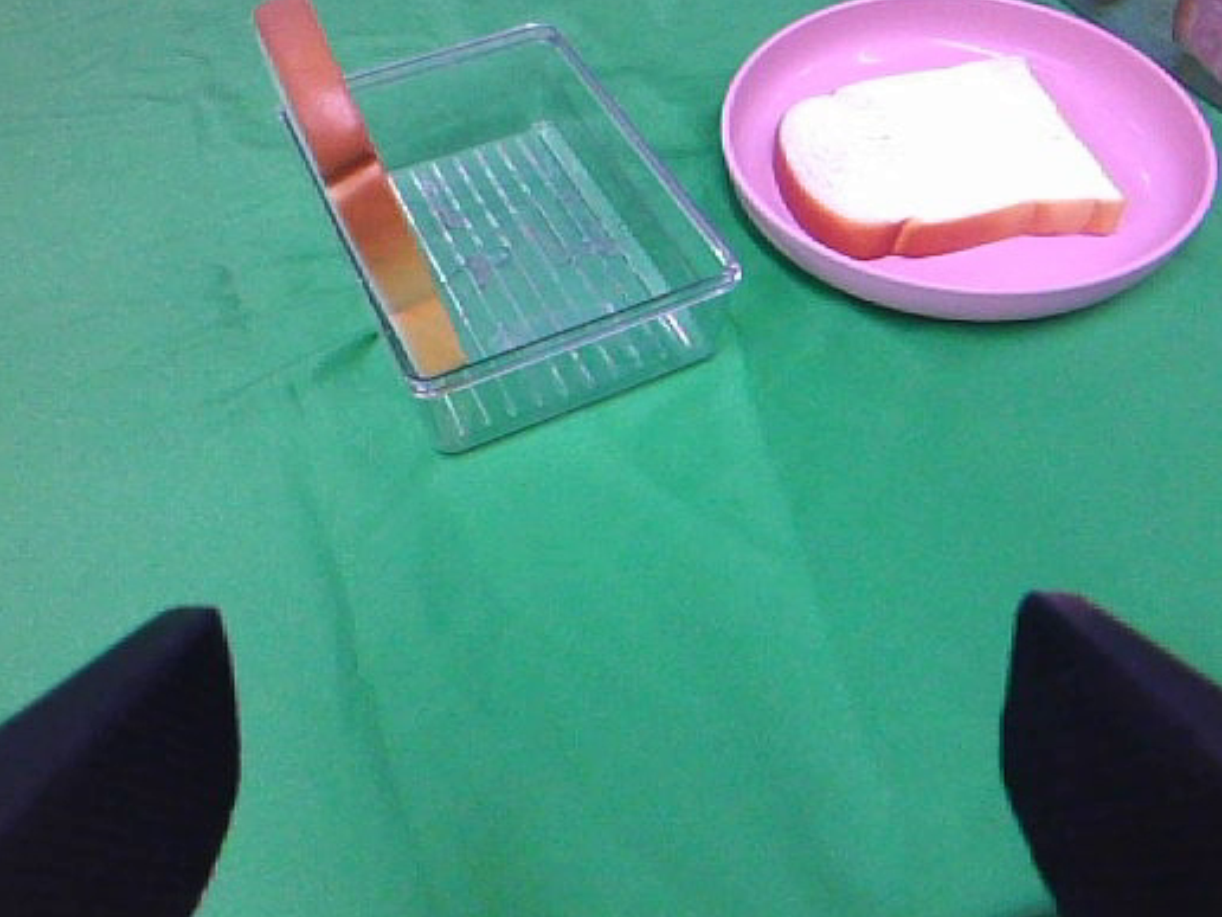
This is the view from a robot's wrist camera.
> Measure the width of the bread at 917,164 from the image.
5.3 inches
